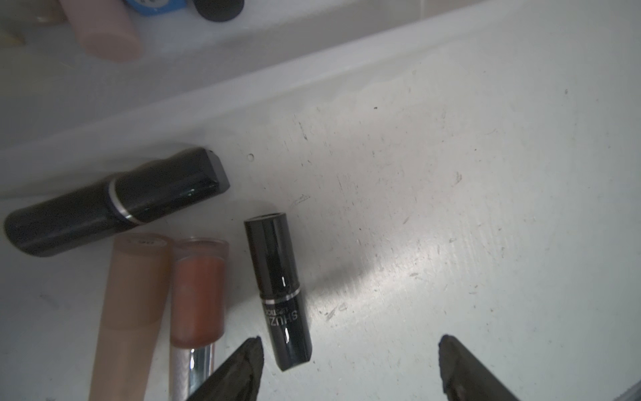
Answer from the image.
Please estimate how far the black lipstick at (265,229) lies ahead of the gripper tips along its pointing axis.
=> 3.0 cm.
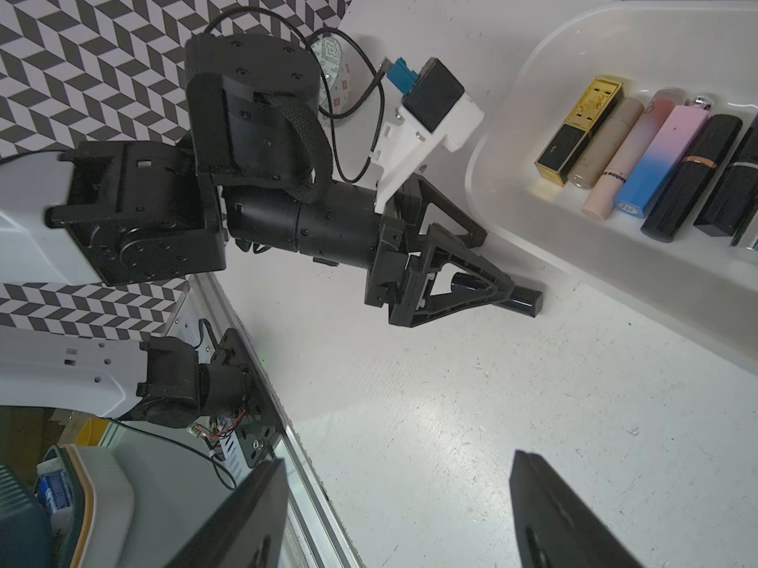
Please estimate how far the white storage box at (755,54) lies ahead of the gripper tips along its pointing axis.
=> 17.3 cm.
